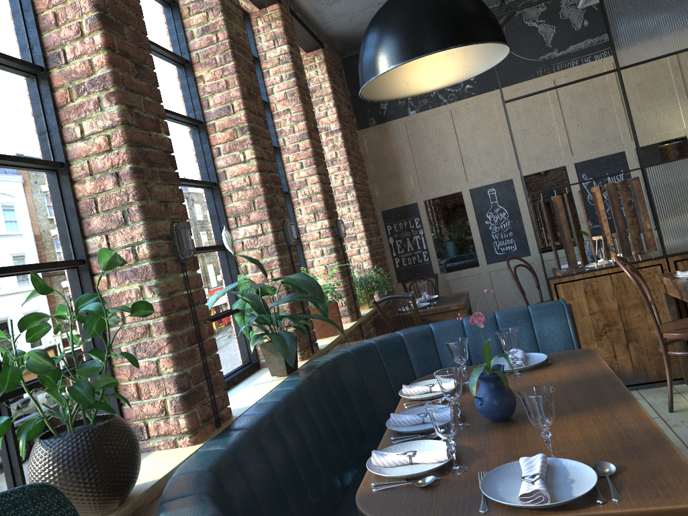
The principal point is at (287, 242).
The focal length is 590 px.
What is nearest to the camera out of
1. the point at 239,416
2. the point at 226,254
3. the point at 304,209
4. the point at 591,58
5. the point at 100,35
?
the point at 100,35

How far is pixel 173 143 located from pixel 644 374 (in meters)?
3.36

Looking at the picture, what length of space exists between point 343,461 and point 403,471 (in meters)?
0.85

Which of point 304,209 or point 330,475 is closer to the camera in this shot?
point 330,475

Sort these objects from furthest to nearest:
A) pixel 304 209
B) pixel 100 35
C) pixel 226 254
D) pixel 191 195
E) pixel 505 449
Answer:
1. pixel 304 209
2. pixel 226 254
3. pixel 191 195
4. pixel 100 35
5. pixel 505 449

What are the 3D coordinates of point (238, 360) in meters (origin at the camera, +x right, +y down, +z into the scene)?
(-0.25, 0.60, 3.04)

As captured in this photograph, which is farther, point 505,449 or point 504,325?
point 504,325

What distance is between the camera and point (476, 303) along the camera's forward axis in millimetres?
5898

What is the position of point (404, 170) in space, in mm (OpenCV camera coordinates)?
(1191, -742, 6070)

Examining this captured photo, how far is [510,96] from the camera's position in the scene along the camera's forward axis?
5720 millimetres

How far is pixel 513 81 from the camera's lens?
5724 millimetres

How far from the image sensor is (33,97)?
202cm

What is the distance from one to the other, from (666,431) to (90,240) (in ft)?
10.2

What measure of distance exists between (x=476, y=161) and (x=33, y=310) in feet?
16.2

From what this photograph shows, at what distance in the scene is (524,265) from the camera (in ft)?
18.3

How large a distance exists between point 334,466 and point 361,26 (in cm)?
425

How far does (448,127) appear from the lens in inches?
233

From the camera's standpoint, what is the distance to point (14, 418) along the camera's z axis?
5.04ft

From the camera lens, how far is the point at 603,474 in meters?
1.43

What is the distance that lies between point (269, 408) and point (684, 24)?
3626 mm

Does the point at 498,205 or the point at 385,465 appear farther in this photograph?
the point at 498,205

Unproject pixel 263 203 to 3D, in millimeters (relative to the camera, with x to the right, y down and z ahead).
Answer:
(-131, -205, 3124)

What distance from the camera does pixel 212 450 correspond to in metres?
1.83
